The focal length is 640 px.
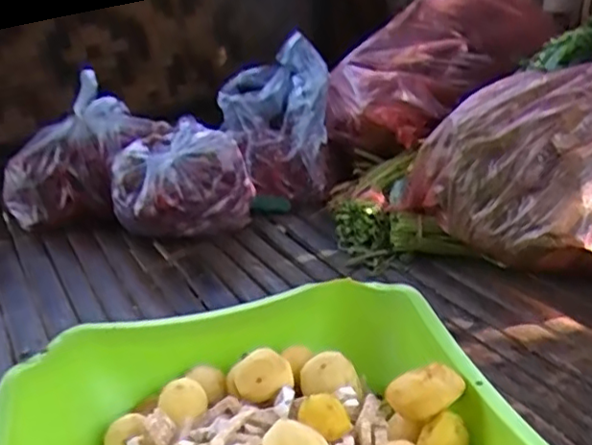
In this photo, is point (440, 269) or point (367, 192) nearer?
point (440, 269)

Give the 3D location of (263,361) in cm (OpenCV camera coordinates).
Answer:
(-2.1, 8.8, 40.5)

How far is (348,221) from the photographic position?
0.710m

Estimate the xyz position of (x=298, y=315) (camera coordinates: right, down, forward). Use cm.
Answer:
(0.2, 6.8, 46.7)

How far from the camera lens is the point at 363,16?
1199mm

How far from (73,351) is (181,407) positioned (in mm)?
83

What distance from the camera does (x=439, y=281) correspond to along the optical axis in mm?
638

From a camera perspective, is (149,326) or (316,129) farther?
(316,129)

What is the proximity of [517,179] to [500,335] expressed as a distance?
14.0 centimetres

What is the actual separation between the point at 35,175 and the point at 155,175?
21.5 centimetres

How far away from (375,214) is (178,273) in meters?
0.223

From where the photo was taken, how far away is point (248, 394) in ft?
1.319

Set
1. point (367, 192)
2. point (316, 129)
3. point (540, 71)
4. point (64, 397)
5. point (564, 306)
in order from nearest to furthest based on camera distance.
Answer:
point (64, 397) < point (564, 306) < point (540, 71) < point (367, 192) < point (316, 129)

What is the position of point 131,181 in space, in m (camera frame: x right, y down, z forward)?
(-0.189, -0.047, 0.732)

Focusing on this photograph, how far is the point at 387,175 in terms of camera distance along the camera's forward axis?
2.416 feet

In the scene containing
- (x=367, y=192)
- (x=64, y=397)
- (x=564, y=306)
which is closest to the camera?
(x=64, y=397)

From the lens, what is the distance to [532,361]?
0.515 meters

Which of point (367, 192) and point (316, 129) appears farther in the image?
point (316, 129)

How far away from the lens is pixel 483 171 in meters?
0.595

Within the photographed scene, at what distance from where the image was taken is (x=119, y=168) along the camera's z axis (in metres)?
0.747

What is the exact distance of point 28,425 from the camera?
0.424m

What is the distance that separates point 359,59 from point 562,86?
0.305 meters

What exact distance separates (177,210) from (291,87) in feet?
0.891
